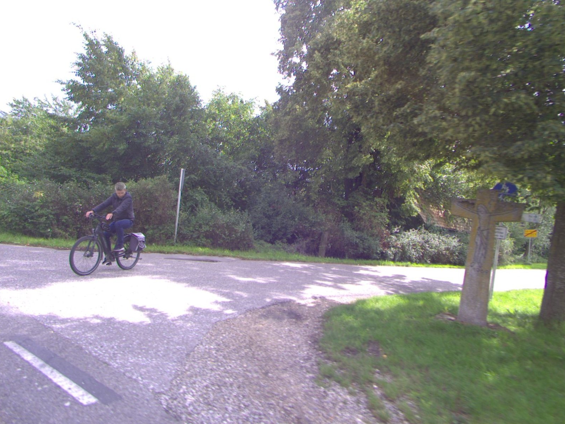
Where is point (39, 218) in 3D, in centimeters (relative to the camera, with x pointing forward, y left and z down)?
(1029, 719, 20)

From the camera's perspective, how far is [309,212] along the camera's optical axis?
52.7ft

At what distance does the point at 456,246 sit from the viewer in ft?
67.7

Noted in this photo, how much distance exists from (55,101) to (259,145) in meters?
15.1

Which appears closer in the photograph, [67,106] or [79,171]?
[79,171]

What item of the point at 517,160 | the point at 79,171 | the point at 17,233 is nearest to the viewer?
the point at 517,160

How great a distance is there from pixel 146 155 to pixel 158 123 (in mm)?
1757

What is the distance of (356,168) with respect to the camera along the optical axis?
58.4ft

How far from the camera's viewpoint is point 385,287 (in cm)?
1008

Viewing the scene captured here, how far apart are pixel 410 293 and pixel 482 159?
19.8ft

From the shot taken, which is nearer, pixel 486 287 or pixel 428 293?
pixel 486 287

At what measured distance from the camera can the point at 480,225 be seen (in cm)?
562

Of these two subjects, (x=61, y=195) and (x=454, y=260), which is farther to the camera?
(x=454, y=260)

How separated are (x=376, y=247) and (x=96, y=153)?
12.1 m

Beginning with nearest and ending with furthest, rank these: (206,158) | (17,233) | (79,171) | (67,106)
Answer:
(17,233) → (79,171) → (206,158) → (67,106)

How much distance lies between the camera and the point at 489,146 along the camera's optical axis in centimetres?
404

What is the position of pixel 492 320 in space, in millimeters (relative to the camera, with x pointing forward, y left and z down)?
(5829, -3524, 1762)

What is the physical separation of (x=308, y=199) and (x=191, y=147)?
8.77 m

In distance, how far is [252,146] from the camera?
2112 centimetres

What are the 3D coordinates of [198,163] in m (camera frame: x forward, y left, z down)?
(16.18, 3.89, -2.15)

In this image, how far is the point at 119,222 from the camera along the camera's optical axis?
7299 millimetres

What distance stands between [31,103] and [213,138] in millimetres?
12622

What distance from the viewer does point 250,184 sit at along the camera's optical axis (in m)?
17.1
